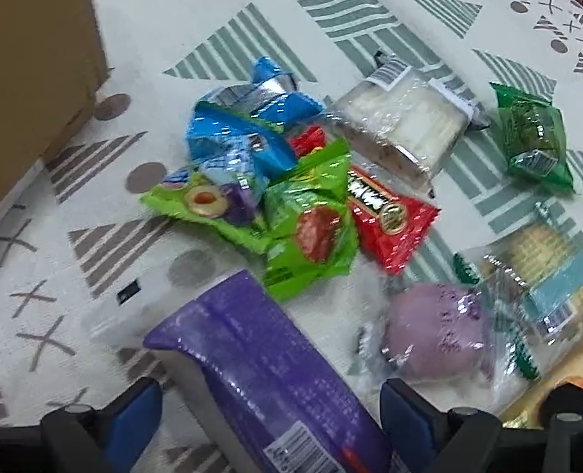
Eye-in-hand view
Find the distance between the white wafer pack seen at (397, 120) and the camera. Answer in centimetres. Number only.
20.7

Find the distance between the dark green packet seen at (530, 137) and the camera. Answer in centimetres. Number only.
22.4

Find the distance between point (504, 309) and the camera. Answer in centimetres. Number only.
17.4

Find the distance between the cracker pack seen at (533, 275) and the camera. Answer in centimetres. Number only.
18.2

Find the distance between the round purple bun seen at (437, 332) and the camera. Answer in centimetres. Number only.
16.1

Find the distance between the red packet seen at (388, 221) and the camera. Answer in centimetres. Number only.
19.2

